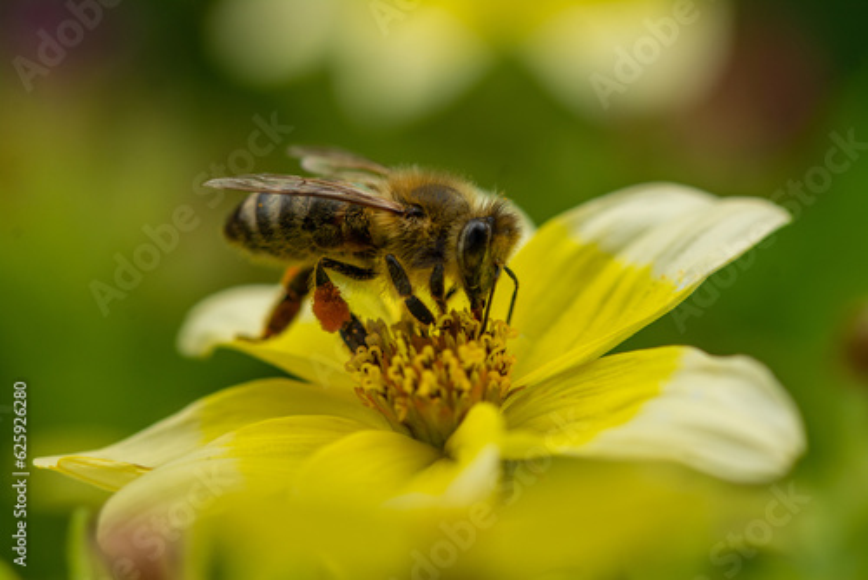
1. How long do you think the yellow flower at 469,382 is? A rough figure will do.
0.03 m
